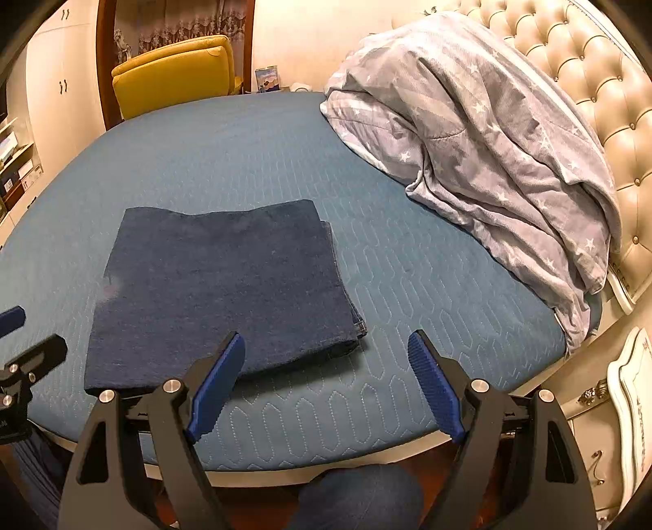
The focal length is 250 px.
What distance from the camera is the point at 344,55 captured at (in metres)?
1.585

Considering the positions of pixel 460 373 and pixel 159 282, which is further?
pixel 159 282

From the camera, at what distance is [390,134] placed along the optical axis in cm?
50.6

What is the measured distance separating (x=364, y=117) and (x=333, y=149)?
0.125m

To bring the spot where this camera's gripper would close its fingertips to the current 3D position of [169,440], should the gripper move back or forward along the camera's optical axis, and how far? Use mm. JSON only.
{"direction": "back", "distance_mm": 85}

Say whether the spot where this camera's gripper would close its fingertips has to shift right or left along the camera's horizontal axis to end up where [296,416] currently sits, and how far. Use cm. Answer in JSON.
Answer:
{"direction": "left", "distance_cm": 3.1}

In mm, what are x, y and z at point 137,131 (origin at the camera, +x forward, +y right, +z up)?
(795, -906, 660)

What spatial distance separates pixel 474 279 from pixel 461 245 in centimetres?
8.0

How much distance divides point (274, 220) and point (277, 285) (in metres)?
0.115

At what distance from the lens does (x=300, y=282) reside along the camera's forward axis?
1.009 feet

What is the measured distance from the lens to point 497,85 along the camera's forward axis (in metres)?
0.310

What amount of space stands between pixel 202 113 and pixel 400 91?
37.54 inches

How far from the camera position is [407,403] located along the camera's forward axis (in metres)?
0.233

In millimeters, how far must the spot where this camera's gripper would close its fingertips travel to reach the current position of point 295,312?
157

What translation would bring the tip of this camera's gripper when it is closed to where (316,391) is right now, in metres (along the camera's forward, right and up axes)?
(0.106, -0.013, -0.088)

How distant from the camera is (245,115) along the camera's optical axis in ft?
2.795

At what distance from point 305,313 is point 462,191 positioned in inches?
14.69

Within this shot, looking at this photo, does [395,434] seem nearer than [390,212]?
Yes

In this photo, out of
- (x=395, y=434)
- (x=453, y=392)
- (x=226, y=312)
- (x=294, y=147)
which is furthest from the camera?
(x=294, y=147)

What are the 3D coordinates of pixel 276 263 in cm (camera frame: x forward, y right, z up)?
(32.2, -6.6, 0.9)

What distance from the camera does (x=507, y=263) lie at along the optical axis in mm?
376

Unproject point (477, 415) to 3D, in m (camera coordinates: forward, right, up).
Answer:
(0.055, 0.044, -0.042)

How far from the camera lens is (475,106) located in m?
0.333

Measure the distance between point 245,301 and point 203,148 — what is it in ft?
1.868

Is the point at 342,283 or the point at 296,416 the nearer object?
the point at 296,416

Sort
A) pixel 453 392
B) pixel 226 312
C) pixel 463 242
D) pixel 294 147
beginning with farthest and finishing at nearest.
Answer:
1. pixel 294 147
2. pixel 463 242
3. pixel 226 312
4. pixel 453 392

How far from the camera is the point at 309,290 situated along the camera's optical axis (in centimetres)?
30.2
